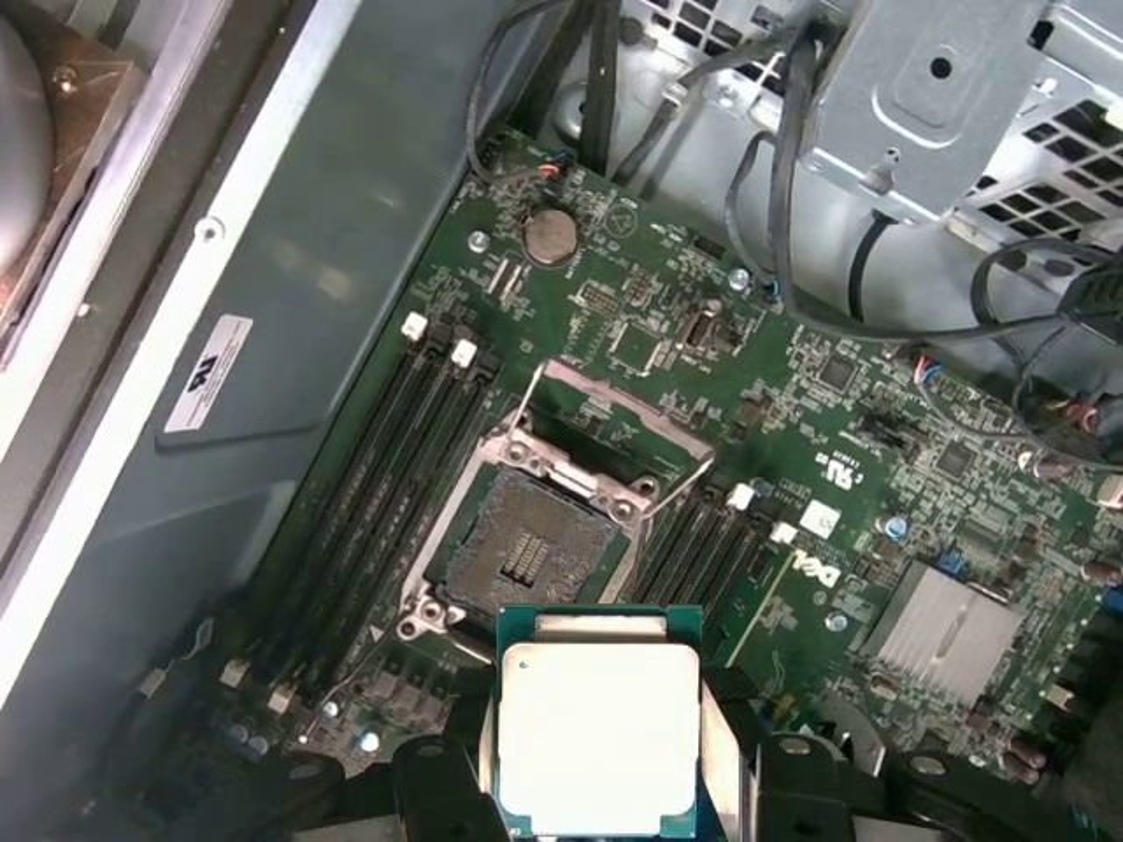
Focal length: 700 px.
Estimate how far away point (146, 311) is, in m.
0.120
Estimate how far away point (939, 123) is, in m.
0.186
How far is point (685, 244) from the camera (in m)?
0.269
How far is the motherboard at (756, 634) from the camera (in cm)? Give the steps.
Real size ~ 31.2 cm
Opposite edges: (337, 421), (1040, 778)
Size in pixels = sqrt((1040 - 337)**2 + (778 - 421)**2) = 788 px
Distance = focal length * real size / size in pixels = 700 * 31.2 / 788 = 27.7 cm
